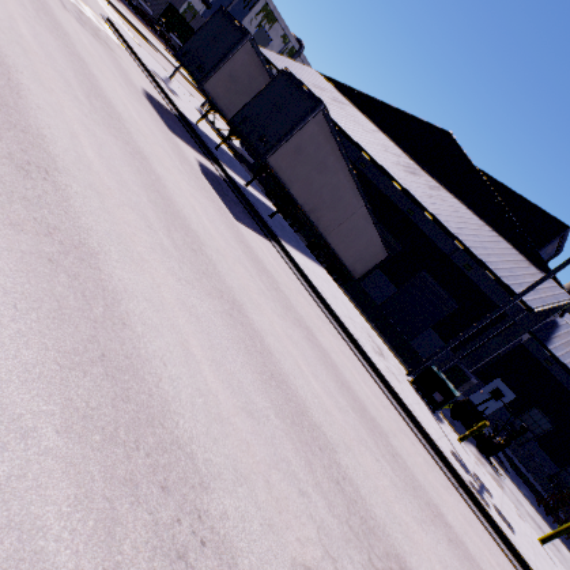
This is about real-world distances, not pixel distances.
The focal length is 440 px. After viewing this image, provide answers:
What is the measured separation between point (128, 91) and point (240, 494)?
49.4 feet

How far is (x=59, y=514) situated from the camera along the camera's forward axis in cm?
266

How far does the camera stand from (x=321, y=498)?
580 centimetres

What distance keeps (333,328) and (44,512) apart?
12501mm

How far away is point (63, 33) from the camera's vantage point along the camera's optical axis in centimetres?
1340

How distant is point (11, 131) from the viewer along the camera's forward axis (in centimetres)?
588

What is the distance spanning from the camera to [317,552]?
15.9ft

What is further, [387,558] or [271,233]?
[271,233]

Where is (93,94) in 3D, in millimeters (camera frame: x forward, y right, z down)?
(11017, -5051, -4992)

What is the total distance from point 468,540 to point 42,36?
16.1 meters

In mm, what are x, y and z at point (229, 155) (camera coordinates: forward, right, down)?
(24086, -3181, -7101)

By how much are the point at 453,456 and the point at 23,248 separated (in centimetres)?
1375

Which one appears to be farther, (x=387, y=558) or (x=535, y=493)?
(x=535, y=493)

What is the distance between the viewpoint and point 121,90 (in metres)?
14.4

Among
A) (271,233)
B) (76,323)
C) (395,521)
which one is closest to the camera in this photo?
(76,323)

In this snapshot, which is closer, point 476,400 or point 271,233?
point 271,233

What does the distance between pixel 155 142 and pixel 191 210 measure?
371cm

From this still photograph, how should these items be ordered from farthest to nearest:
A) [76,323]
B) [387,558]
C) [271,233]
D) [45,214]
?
[271,233]
[387,558]
[45,214]
[76,323]

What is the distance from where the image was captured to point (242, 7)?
70242 mm

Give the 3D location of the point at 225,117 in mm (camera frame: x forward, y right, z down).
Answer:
(19924, -2815, -7597)

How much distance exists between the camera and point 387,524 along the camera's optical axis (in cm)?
696

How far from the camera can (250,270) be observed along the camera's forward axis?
11338 mm

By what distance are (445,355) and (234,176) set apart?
53.3ft
